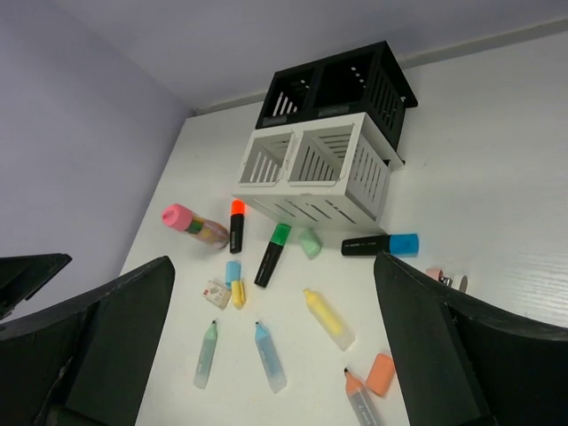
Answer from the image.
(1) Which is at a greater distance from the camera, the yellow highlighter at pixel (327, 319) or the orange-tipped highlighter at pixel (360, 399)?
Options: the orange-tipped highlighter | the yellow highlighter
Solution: the yellow highlighter
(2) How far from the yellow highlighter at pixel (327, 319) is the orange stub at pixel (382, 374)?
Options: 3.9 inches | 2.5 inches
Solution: 3.9 inches
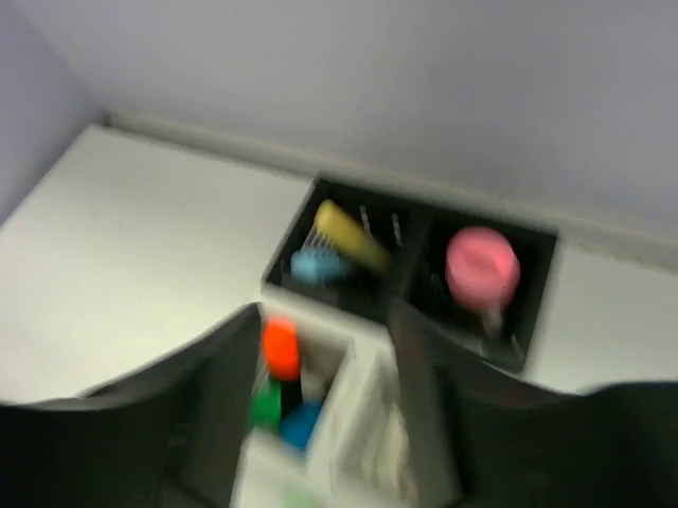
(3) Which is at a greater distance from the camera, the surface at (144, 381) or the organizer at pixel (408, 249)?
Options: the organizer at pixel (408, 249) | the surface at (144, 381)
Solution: the organizer at pixel (408, 249)
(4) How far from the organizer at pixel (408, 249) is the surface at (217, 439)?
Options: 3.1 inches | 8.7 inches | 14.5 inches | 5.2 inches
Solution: 8.7 inches
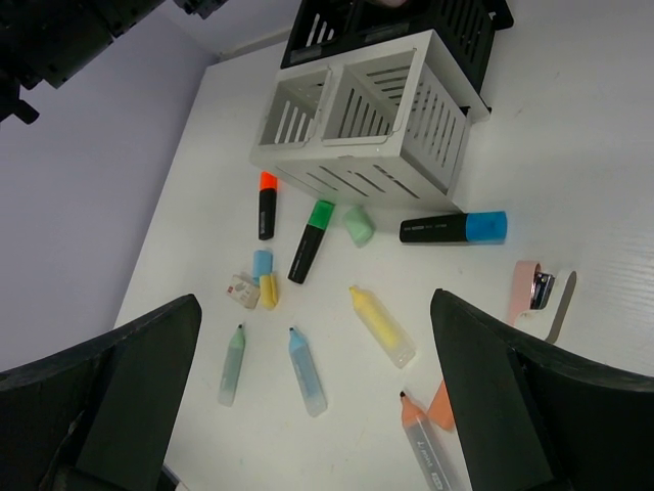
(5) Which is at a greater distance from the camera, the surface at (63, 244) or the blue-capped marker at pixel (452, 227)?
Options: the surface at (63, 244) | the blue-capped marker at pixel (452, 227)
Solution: the surface at (63, 244)
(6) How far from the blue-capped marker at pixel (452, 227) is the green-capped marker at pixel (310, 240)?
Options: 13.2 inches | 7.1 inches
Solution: 7.1 inches
